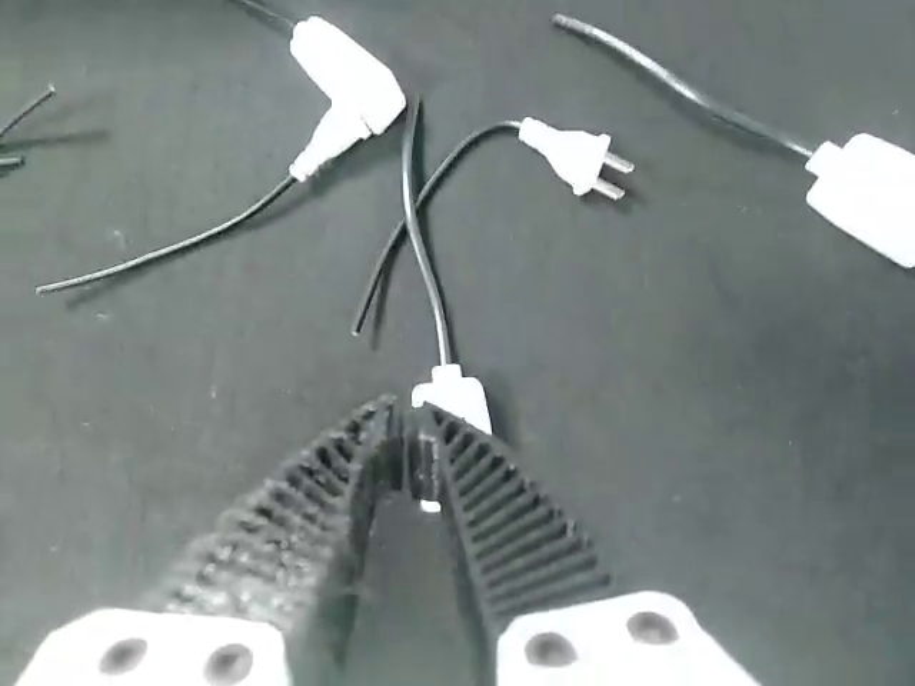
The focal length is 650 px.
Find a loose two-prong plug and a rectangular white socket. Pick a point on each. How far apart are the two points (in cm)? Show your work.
Loose two-prong plug: pixel (572, 149), depth ≈ 27.5 cm
Rectangular white socket: pixel (869, 195), depth ≈ 25.0 cm
Gap in the image plane ≈ 11.2 cm
Depth gap = 27.5 - 25.0 = 2.5 cm
Total distance = √(gap in the image plane² + depth gap²) = √(11.2² + 2.5²) = 11.5 cm
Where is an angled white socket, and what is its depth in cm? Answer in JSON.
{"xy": [343, 80], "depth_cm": 27.8}
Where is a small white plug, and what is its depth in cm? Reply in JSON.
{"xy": [455, 393], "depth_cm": 25.6}
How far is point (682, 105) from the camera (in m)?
0.285
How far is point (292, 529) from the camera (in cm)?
9.6
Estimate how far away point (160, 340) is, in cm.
30.1
